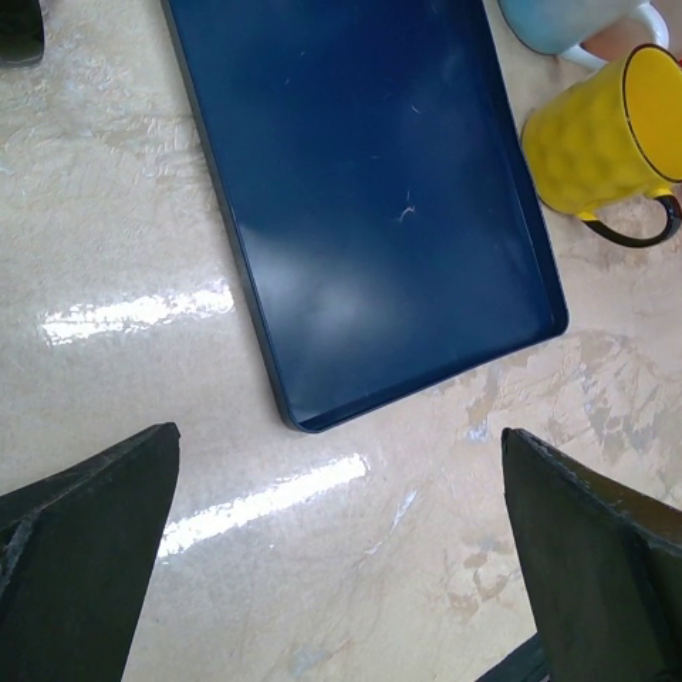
1. If this image is rotated 90 degrees clockwise, would the mug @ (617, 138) end up above or below the gripper?
below
2. If the photo were flipped vertically, which side would the handle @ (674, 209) be on, left or right?
right
3. Is the handle inside a full-height crop that spans from the image's right edge to the gripper?
yes
4. In the camera view, which side of the mug, right or left, faces toward the gripper?
left
